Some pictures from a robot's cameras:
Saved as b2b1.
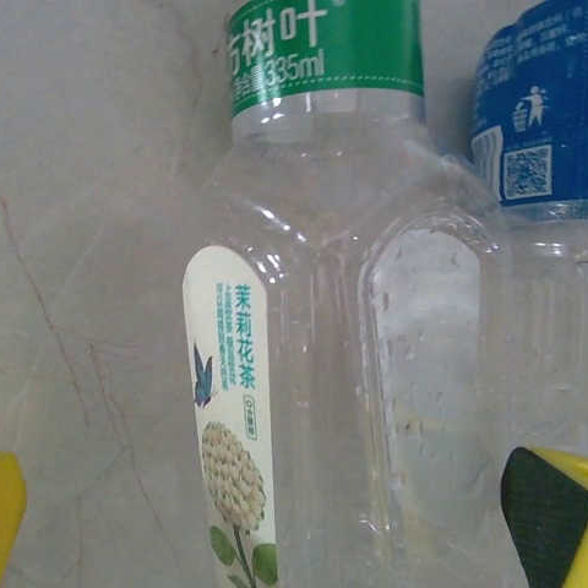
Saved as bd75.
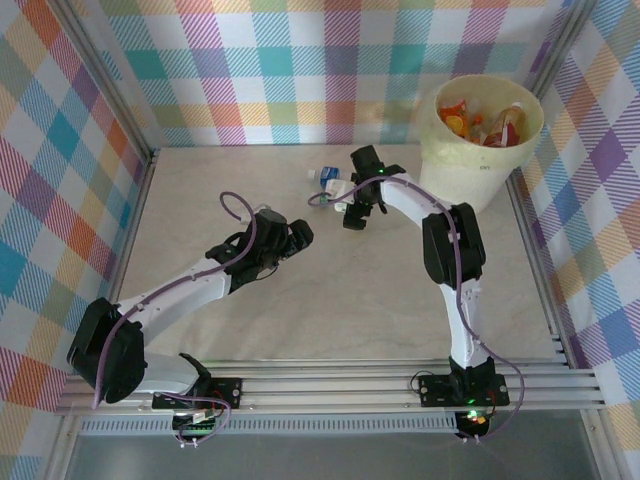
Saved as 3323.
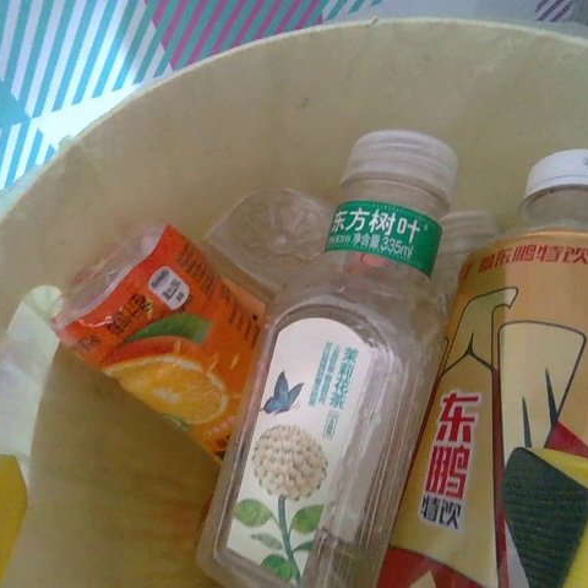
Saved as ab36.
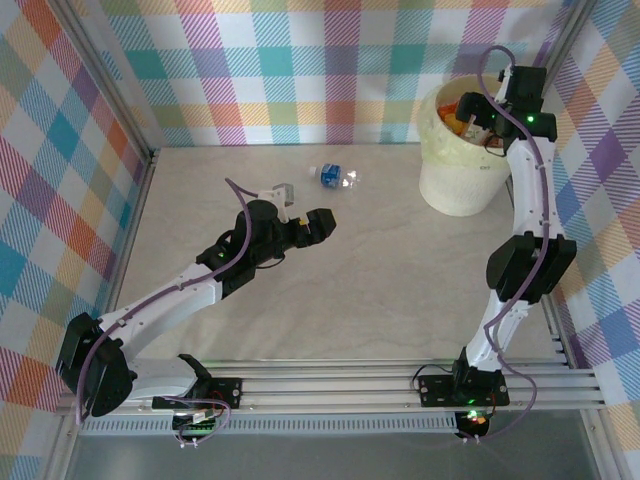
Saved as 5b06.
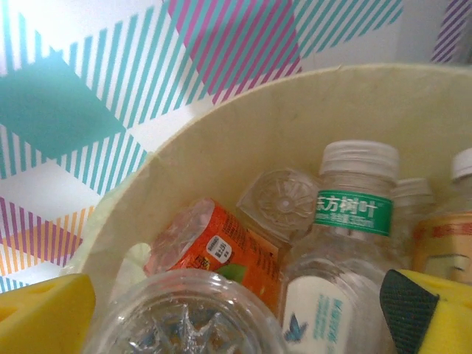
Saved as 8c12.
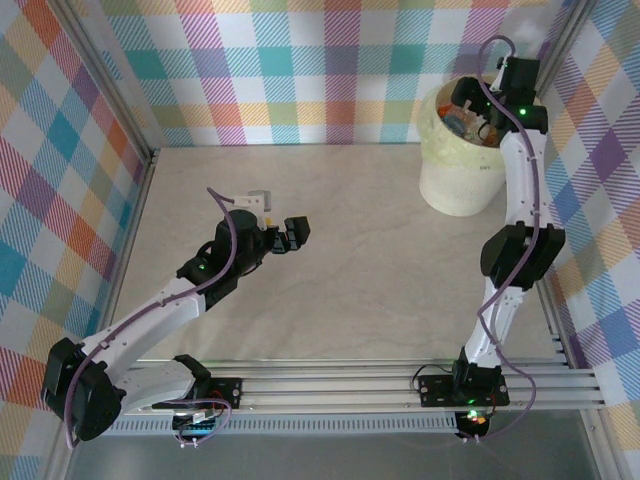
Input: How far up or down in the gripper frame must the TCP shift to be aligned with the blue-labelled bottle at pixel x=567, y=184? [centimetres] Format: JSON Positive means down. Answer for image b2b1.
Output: {"down_cm": -4.7}
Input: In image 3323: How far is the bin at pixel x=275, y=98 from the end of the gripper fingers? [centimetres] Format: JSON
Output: {"value_cm": 16.5}
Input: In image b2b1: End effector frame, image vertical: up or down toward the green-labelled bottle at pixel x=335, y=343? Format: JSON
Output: {"value": "up"}
